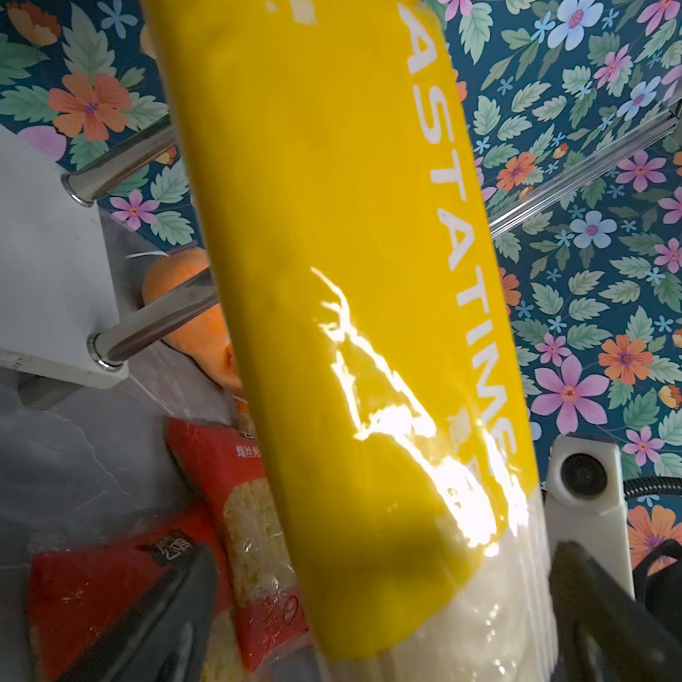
Query: How far is the yellow spaghetti pack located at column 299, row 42 beyond where the jaws currently end, along the gripper axis? (in centimetres) A rough figure will do. Reply in plain English.
Result: Around 5 cm forward.
Query: Sideways and up-down adjustment to point the claw at the yellow spaghetti pack? (in centimetres) A rough figure will do. Reply in plain English.
Result: You'd go 2 cm left and 10 cm up.
